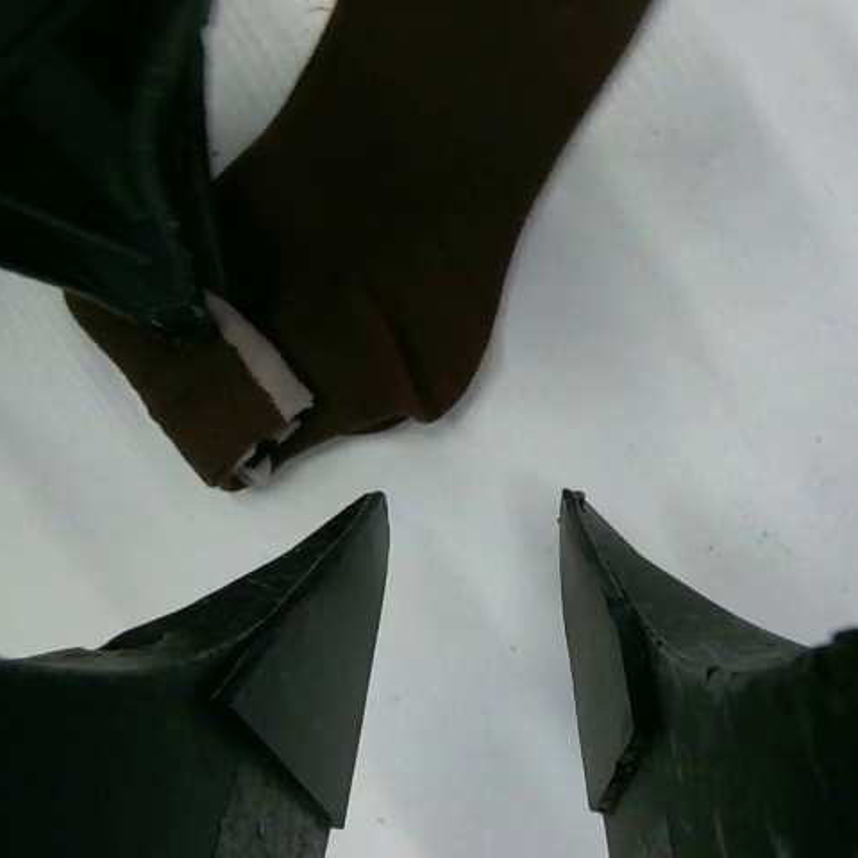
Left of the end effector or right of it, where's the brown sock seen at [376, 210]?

left

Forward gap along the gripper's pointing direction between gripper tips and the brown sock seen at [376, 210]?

4.1 inches

